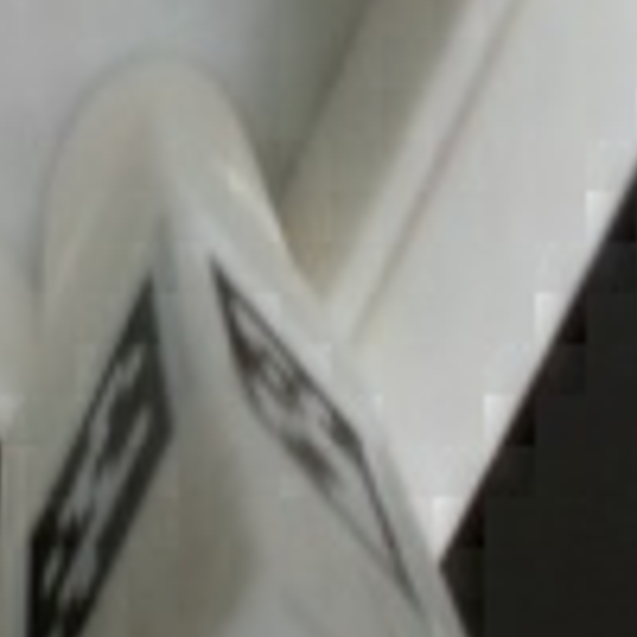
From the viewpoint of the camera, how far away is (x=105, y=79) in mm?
140

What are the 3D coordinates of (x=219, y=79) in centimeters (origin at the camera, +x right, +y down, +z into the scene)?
(-1.4, -2.0, 14.5)

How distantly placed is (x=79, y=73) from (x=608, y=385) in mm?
92

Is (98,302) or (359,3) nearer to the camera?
(98,302)

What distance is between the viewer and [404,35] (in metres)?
0.14

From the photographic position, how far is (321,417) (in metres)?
0.10

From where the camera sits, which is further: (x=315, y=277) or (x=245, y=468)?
(x=315, y=277)

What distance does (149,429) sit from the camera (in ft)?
0.28

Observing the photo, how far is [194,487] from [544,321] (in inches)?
2.80

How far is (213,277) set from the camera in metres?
0.09

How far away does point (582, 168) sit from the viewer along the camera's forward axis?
5.12 inches

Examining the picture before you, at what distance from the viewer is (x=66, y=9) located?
0.14 meters

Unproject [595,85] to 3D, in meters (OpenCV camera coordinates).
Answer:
(0.034, -0.016, 0.128)

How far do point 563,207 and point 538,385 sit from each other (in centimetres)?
4.3

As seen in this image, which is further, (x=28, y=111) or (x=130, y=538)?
(x=28, y=111)

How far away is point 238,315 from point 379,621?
0.02 m

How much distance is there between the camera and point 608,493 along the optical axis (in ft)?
0.59

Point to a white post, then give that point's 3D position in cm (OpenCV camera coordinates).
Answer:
(264, 614), at (-0.3, 1.0, 6.3)
